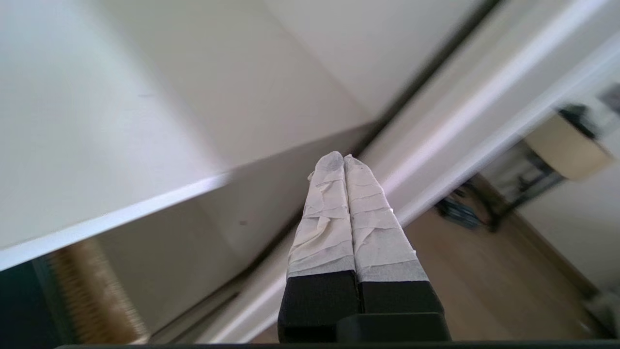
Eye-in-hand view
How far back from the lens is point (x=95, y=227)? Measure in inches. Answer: ~6.7 inches
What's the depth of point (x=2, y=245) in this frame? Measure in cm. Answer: ~13.6 centimeters
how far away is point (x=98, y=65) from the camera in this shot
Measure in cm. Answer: ~22.0 centimeters
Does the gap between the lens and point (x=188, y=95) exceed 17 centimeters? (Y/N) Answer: Y
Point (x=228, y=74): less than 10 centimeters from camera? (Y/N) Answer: N
